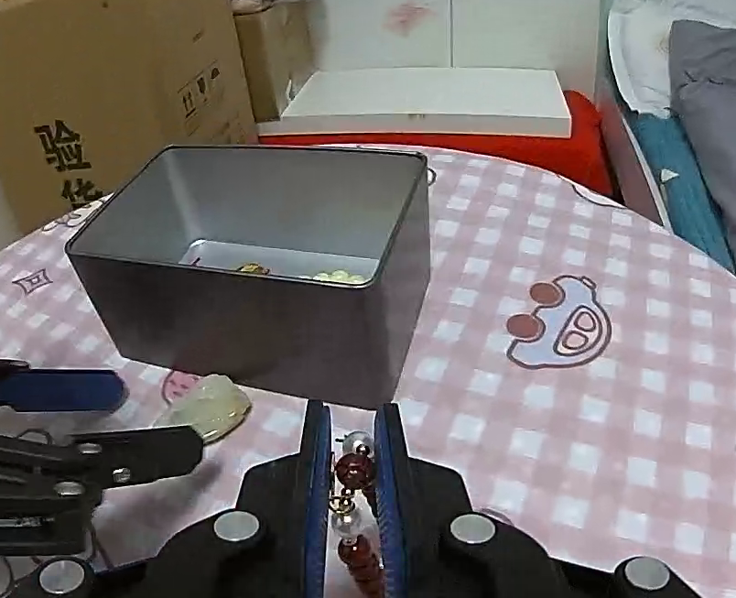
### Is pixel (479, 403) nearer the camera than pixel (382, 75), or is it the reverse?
pixel (479, 403)

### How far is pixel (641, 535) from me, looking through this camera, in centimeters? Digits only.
17.6

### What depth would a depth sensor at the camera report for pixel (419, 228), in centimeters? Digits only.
23.9

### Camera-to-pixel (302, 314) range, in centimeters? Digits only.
20.3

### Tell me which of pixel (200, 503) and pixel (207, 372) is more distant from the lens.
pixel (207, 372)

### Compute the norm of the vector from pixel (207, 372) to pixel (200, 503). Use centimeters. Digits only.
6.6

